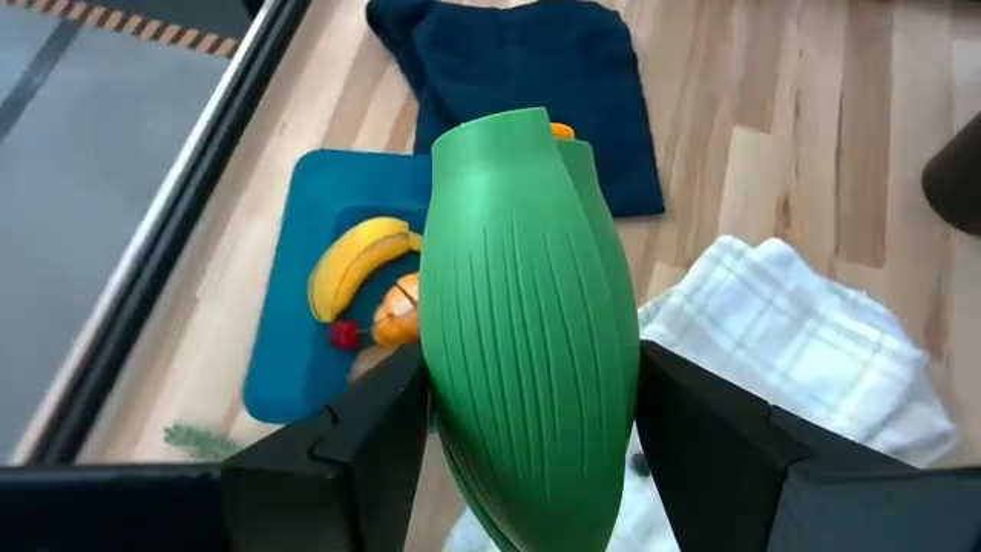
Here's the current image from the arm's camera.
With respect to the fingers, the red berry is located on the left.
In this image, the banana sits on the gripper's left.
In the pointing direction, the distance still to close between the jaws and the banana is 25.7 centimetres.
